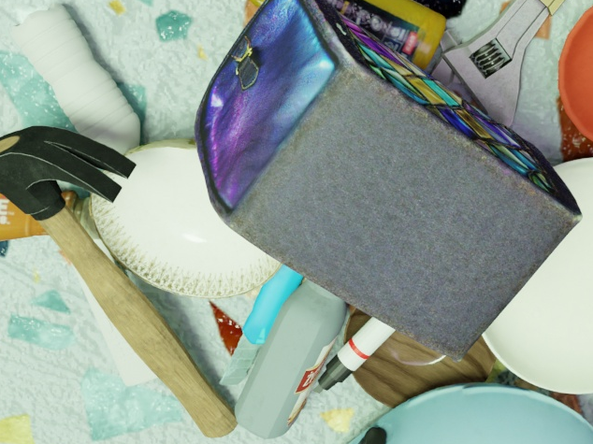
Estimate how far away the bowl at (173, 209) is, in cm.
63.6
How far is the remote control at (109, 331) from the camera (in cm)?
70.2
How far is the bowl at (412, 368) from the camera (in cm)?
68.1
